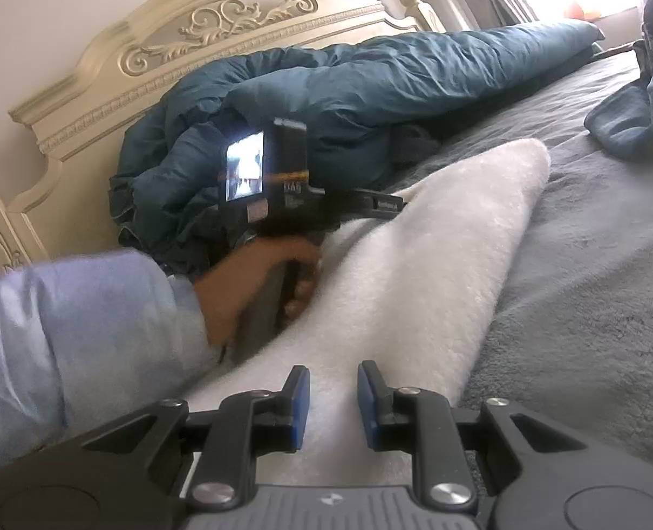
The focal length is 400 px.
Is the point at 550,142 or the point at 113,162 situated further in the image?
the point at 113,162

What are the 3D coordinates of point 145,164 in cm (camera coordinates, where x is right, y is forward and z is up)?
(-41.7, 84.8, 23.6)

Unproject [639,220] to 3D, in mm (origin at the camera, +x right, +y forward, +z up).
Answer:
(181, 181, 29)

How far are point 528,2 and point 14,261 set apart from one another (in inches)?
91.92

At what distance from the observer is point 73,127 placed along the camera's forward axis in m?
0.908

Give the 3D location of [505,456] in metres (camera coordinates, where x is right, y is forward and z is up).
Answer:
(0.034, 0.065, -0.036)

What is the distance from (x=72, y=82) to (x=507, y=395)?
3.985ft

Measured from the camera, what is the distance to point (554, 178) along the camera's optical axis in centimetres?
32.3

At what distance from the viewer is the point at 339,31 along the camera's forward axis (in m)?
1.351

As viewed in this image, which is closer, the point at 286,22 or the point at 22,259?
the point at 22,259

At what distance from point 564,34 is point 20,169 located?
1.571m

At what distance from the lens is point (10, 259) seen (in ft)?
2.616

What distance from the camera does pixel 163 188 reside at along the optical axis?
2.143 ft

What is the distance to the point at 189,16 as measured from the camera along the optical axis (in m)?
1.079

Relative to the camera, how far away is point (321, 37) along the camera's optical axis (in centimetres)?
131.1

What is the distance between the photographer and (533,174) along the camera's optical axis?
25.9 cm

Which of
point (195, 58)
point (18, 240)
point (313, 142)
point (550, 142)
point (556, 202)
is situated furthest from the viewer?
point (195, 58)

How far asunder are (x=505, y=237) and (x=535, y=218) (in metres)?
0.066

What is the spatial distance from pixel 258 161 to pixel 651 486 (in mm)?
284

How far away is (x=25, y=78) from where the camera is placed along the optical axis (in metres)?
0.852

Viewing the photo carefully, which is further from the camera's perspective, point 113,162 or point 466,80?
point 113,162

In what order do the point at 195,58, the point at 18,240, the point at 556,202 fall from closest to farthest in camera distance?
1. the point at 556,202
2. the point at 18,240
3. the point at 195,58

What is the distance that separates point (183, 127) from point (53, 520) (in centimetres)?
87.9
